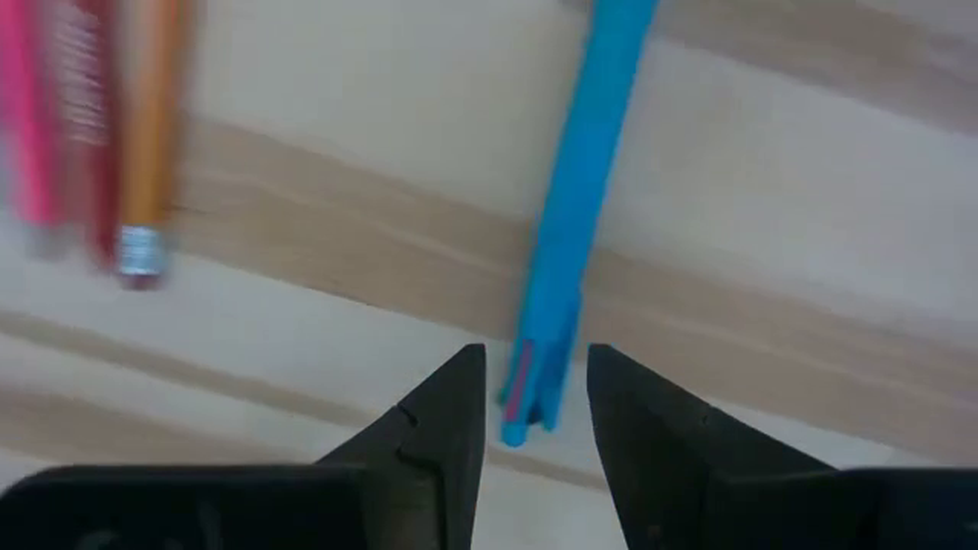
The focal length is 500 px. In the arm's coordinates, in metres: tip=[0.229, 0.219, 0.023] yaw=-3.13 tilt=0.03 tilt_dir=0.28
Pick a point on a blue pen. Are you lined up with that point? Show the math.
Blue pen: at (566, 229)
Going straight down, the gripper lands at: (533, 310)
Error right in the picture ~ 0.008 m
Error up in the picture ~ 0.022 m
Picture right, in the arm's axes = (cos(yaw), sin(yaw)) = (cos(-3.13), sin(-3.13)) = (-1.000, -0.012)
Picture up, in the arm's axes = (-sin(yaw), cos(yaw)) = (0.012, -1.000)
Move = error right * picture right + error up * picture up = 0.008 * (-1.000, -0.012) + 0.022 * (0.012, -1.000) = (-0.008, -0.022) m
New position = tip + move = (0.229, 0.219) + (-0.008, -0.022) = (0.221, 0.197) m
Length of the move = sqrt((-0.008)**2 + (-0.022)**2) = 0.023 m
Lined up (within 0.02 m)? 0.023 >= 0.02, so no
